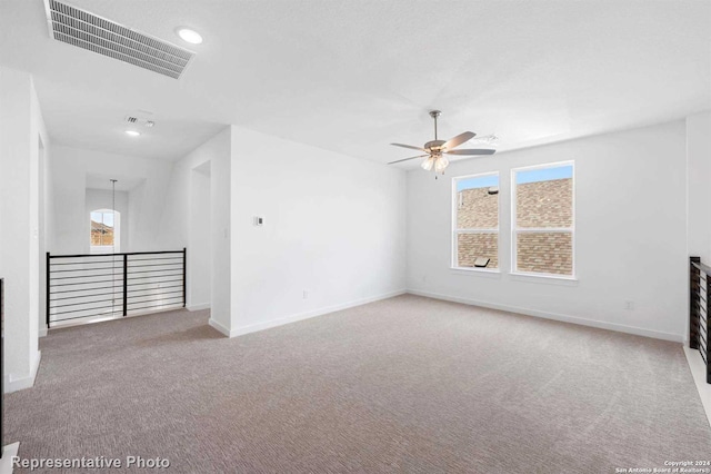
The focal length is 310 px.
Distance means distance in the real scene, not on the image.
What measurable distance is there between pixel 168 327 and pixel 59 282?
3.58 m

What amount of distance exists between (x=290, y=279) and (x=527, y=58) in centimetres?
376

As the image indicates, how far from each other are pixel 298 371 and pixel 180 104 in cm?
301

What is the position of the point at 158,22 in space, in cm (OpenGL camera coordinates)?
(-128, 138, -202)

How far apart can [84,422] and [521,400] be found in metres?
3.17

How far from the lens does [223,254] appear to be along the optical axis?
4.12 m

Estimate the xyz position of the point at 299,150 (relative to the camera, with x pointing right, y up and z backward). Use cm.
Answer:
(-85, 131, -474)

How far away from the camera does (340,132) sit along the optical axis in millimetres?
4289

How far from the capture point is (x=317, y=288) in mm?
5012

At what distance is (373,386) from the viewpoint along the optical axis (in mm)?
2672

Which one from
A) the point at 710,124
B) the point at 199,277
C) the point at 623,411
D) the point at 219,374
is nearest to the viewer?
the point at 623,411

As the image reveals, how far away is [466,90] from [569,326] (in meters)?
3.55

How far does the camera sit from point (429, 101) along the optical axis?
3.25 metres

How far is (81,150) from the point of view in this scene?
5.05 metres

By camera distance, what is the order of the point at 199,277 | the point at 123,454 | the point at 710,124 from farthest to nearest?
the point at 199,277, the point at 710,124, the point at 123,454

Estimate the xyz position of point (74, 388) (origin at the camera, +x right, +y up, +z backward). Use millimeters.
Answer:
(-2337, -1263, -2604)

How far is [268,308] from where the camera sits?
4332 mm

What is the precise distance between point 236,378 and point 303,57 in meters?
2.78

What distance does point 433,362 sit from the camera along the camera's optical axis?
318cm

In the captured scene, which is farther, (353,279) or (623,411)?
(353,279)

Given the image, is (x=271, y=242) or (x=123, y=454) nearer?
(x=123, y=454)

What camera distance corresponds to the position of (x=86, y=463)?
5.78 ft

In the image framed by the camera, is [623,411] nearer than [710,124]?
Yes
